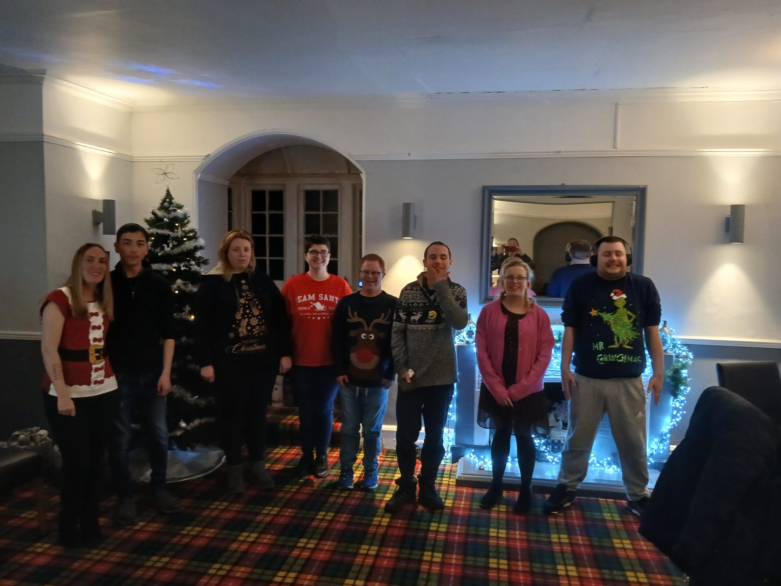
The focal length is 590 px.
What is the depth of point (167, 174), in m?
3.94
